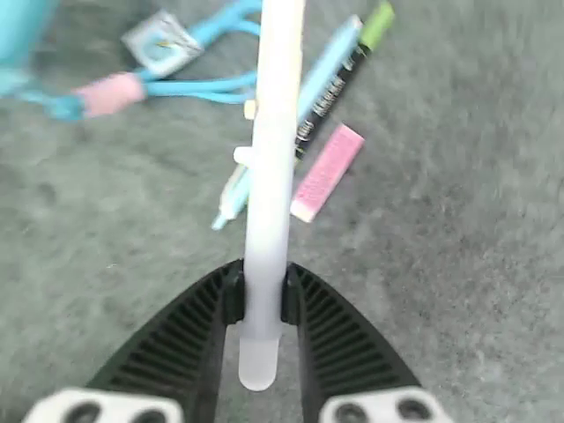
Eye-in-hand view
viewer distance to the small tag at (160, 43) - 8in
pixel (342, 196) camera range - 9in
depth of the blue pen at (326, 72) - 9in
